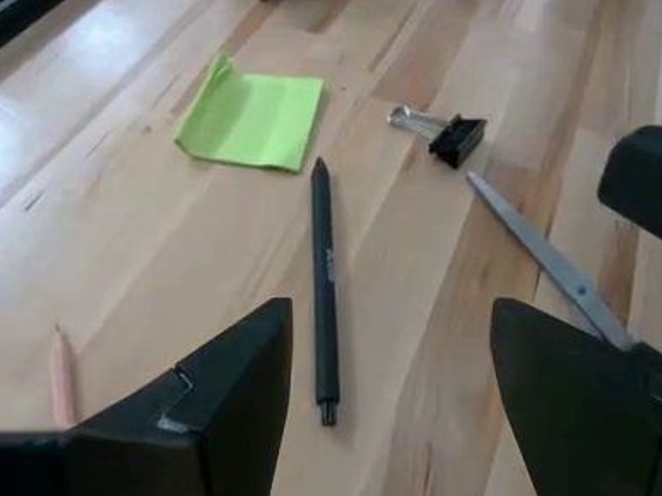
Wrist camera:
* **depth excess of the point at column 171, row 129 over the point at column 154, row 360:** 0.081 m
* **the point at column 252, row 187 → the point at column 469, row 21 length:** 0.218 m
* **proximity winner the point at column 334, row 409 vs the point at column 469, row 21:** The point at column 334, row 409
* **the point at column 252, row 187 depth:** 0.305 m
* **the point at column 236, row 147 depth (from camera):** 0.320 m
